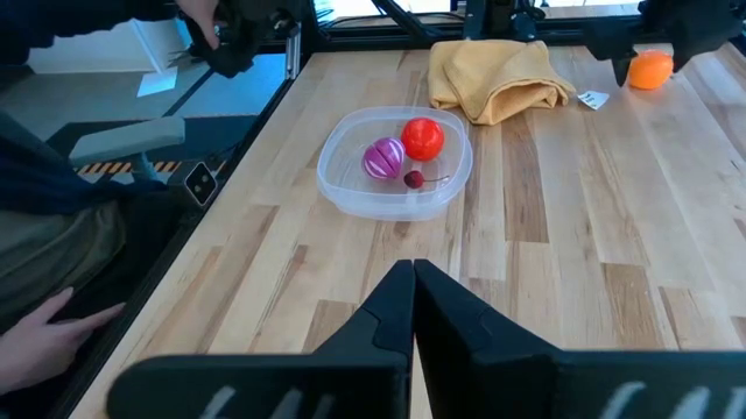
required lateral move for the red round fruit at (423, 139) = right
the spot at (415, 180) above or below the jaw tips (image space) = above
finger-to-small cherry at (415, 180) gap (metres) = 0.344
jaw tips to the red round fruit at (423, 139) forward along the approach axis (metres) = 0.363
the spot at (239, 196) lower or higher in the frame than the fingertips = higher
